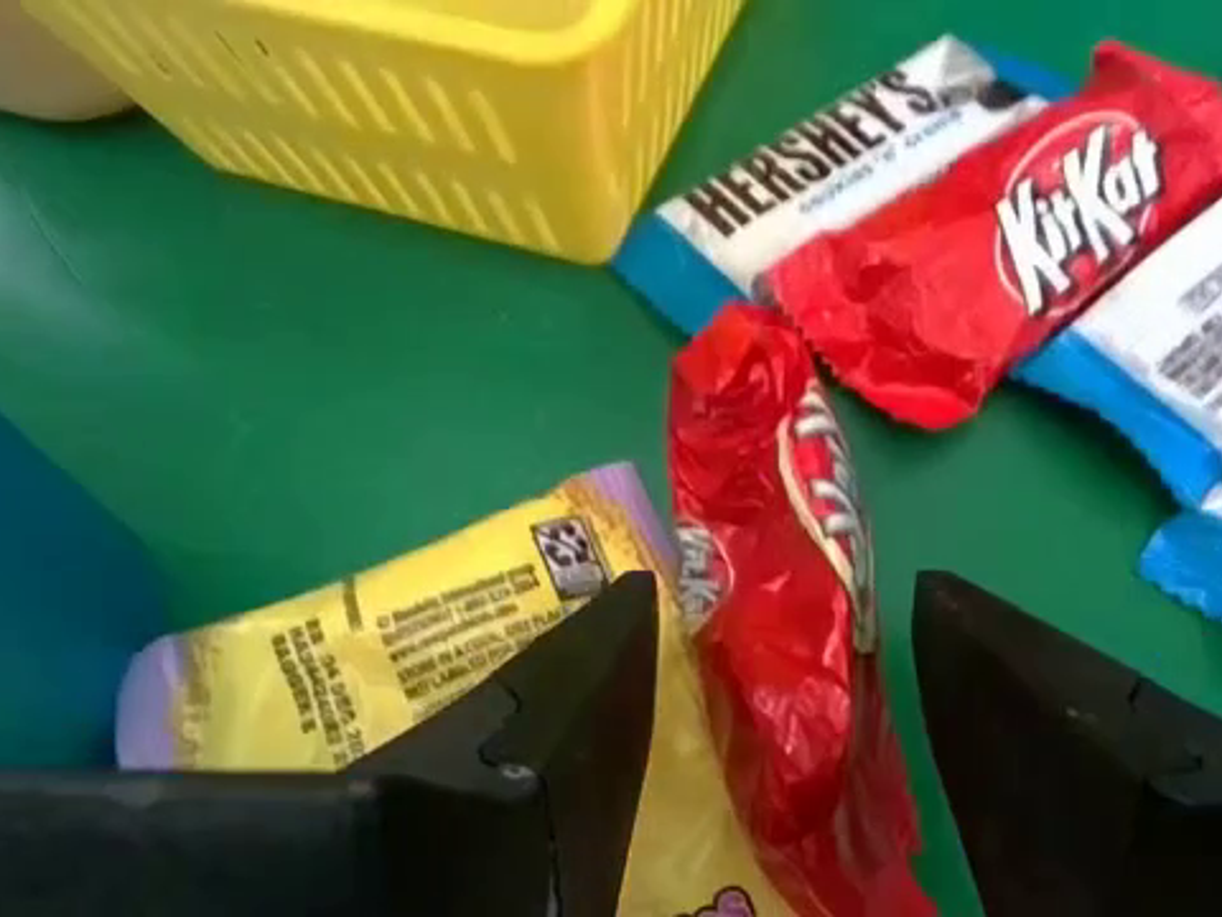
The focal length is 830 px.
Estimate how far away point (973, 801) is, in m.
0.084
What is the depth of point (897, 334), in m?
0.128
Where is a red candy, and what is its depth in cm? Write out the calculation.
Location: (930, 294)
Edge pixels: (969, 153), (1088, 303)
Size in the image = √((1088 − 969)² + (303 − 153)²) = 191 px
Actual size ≈ 3.2 cm
Distance = focal length × actual size ÷ size in the image = 830 × 3.2 ÷ 191 = 13.9 cm
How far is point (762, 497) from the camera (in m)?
0.108
